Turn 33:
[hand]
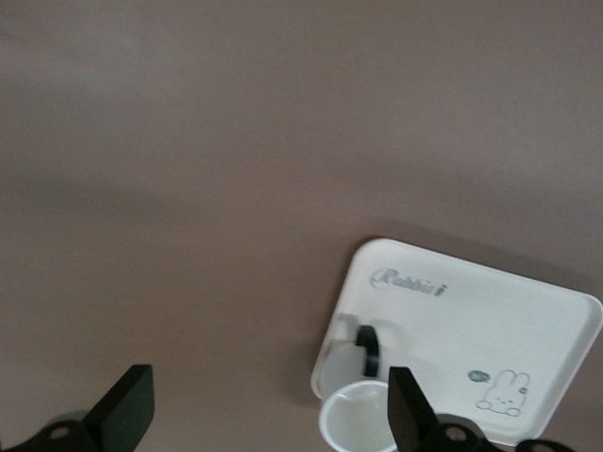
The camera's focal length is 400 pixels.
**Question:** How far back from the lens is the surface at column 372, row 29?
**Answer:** 15.3 inches

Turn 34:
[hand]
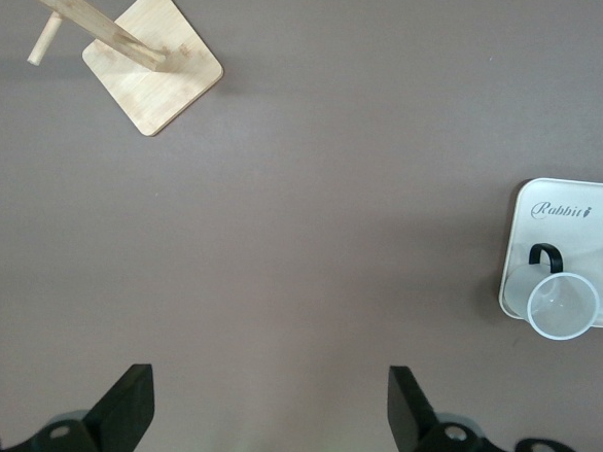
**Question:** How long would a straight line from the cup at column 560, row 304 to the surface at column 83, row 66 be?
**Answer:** 32.3 inches

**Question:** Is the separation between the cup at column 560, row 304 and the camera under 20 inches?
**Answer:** no

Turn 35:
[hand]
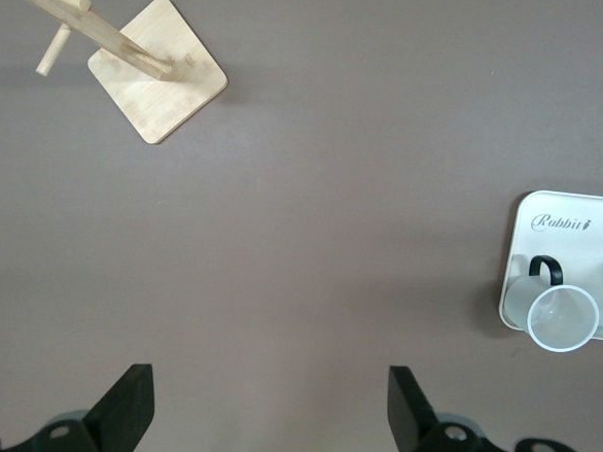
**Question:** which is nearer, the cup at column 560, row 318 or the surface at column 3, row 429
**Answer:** the cup at column 560, row 318

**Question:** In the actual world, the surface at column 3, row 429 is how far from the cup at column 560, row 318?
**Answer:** 38.0 inches

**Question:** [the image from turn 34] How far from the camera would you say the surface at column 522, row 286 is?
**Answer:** 22.7 inches

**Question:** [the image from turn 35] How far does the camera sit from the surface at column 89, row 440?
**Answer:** 3.9 inches

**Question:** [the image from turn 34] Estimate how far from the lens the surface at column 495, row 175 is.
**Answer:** 24.0 inches

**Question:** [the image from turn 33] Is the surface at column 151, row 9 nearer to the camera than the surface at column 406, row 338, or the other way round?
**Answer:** the surface at column 151, row 9

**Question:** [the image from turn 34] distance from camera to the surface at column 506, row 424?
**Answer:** 26.0 inches

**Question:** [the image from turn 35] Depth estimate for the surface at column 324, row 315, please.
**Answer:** 25.6 inches

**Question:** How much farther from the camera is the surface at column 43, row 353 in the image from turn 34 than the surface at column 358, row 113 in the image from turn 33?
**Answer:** 10.7 inches

